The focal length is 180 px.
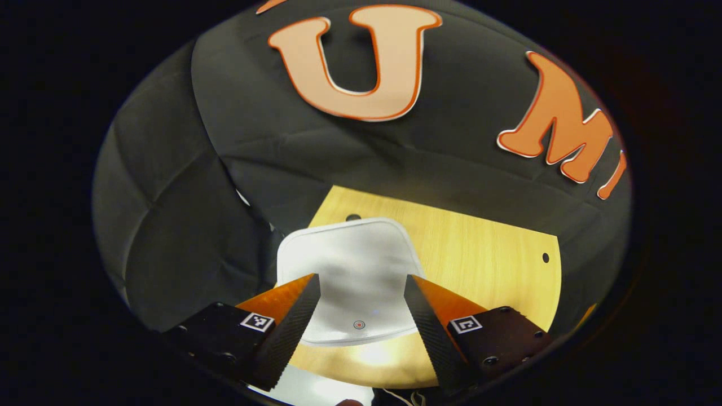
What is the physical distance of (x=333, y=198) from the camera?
2.330 ft

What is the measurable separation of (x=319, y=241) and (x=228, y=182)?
560 millimetres

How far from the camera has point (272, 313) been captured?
7.9cm

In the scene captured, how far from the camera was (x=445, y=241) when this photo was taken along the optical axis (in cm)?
58.0

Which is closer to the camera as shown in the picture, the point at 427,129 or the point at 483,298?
the point at 427,129

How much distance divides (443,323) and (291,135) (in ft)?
1.74

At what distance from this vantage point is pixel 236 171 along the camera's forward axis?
1.830ft

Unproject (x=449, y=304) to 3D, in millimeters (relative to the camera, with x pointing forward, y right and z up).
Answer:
(91, 58, -73)

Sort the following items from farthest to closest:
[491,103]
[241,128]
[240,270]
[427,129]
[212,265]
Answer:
[240,270], [212,265], [241,128], [427,129], [491,103]

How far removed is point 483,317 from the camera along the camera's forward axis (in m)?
0.06

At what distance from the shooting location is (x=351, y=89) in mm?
293

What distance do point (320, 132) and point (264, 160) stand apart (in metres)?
0.26

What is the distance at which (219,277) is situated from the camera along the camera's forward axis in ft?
1.69

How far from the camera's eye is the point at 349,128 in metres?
0.40

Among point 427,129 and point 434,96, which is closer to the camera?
point 434,96

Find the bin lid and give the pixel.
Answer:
(350, 270)

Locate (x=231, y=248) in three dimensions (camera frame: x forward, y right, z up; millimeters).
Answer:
(598, -539, -203)

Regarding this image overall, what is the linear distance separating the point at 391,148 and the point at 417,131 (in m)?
0.09
